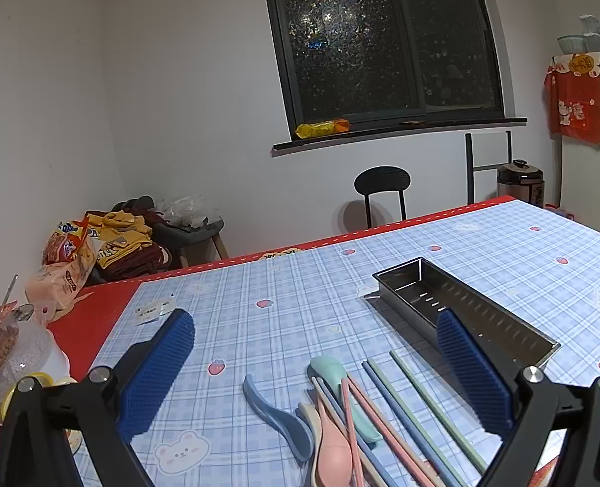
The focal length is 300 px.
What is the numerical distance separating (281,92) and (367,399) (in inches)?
51.58

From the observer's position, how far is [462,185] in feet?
5.023

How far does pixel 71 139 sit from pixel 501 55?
7.705 feet

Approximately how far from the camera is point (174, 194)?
1345 millimetres

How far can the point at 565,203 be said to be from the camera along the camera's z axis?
57.69 inches

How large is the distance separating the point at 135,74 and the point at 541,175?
2068 mm

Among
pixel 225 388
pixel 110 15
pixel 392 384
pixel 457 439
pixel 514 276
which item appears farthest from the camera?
pixel 110 15

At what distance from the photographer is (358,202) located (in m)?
1.483

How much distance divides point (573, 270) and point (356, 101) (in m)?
1.325

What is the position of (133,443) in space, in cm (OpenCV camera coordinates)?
(-20.2, 24.0, 26.2)

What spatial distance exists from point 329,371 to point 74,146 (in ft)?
3.865

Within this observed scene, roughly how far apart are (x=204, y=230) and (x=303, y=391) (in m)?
0.940

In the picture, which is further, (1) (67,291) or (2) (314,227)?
(2) (314,227)

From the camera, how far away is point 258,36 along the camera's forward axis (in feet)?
3.795

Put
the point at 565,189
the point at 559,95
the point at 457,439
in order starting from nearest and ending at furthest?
the point at 457,439 < the point at 559,95 < the point at 565,189

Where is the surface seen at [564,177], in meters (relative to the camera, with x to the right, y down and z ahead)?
(1.775, -0.420, 1.415)

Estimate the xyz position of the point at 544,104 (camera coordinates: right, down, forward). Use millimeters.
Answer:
(1649, -924, 1385)

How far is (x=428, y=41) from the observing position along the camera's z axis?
1.341m

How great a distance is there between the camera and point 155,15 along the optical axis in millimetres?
1028

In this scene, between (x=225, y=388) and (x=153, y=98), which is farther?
(x=153, y=98)

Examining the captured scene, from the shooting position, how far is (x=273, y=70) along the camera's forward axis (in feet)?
4.018

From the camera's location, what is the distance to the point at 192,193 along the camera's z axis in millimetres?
1358

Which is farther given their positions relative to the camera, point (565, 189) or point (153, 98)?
point (565, 189)
